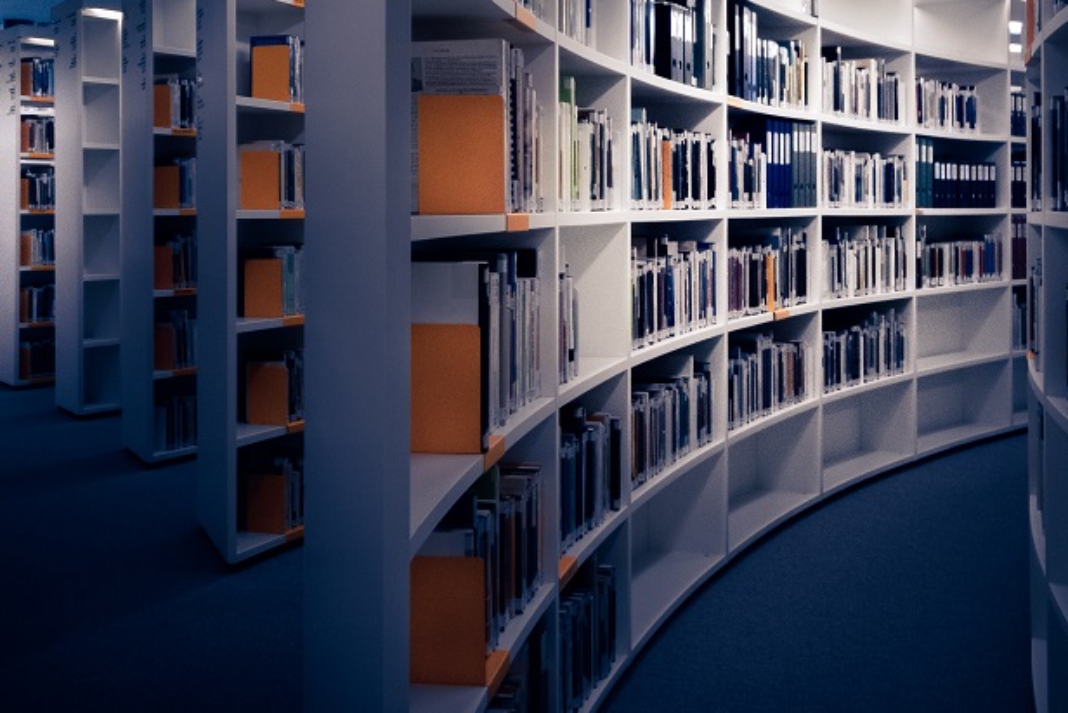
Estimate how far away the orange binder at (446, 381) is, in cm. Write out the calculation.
Endpoints: (448, 323), (448, 455)
True span ≈ 23.4 cm
Apparent span = 455 - 323 = 132 px
Focal length ≈ 1170 px
Depth = focal length * true span / apparent span = 1170 * 23.4 / 132 = 207.4 cm
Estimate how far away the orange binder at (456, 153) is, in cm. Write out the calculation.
Endpoints: (461, 95), (461, 214)
True span ≈ 22.4 cm
Apparent span = 214 - 95 = 119 px
Depth = focal length * true span / apparent span = 1170 * 22.4 / 119 = 220.2 cm
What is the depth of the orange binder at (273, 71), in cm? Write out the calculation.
Endpoints: (270, 42), (270, 100)
True span ≈ 22.5 cm
Apparent span = 100 - 42 = 58 px
Depth = focal length * true span / apparent span = 1170 * 22.5 / 58 = 453.9 cm
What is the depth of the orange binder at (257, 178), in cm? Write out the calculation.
Endpoints: (260, 146), (260, 211)
True span ≈ 24.8 cm
Apparent span = 211 - 146 = 65 px
Depth = focal length * true span / apparent span = 1170 * 24.8 / 65 = 446.4 cm
